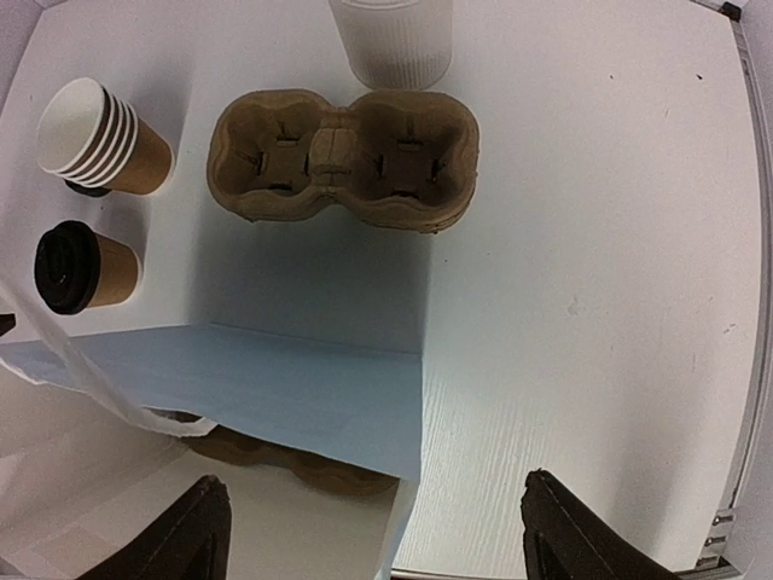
In which horizontal direction must the coffee seen at x=79, y=267 be translated to be centred in the frame?
Answer:
Right.
For alignment with the gripper, which side of the frame should the cardboard cup carrier seen at x=346, y=160 be shifted toward?
Answer:
Right.
Tell me whether the coffee seen at x=79, y=267 needs to go down or up in the image to reach the cardboard cup carrier seen at x=346, y=160.
Answer:
Up.
